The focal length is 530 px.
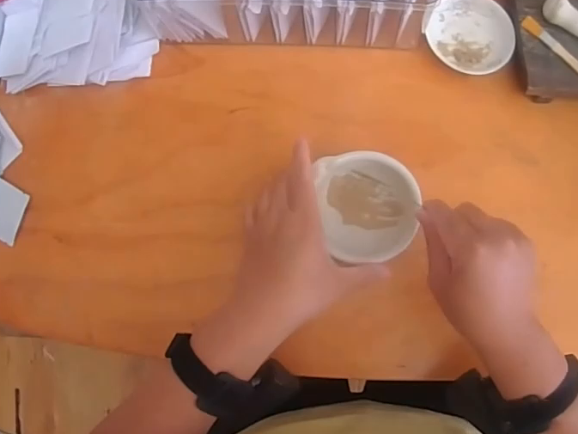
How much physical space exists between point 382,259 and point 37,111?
393 millimetres

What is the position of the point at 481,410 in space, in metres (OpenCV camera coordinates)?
(0.154, 0.163, 0.394)

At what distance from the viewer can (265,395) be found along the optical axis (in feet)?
1.35

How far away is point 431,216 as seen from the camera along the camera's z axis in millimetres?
380

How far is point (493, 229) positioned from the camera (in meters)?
0.35

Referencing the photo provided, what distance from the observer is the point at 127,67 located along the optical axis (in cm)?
51.4

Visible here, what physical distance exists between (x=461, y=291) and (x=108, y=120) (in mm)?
377

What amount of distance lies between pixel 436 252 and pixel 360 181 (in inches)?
4.90

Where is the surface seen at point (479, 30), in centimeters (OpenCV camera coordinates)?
(19.9, -19.1, 50.3)

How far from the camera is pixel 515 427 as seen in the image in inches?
14.54

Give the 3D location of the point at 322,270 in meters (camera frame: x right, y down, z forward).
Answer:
(0.025, 0.040, 0.395)

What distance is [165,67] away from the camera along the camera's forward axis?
523mm

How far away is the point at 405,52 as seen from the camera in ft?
1.65

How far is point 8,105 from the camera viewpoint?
528 mm

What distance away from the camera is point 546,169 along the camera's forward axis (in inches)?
18.66

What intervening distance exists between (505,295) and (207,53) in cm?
36.9
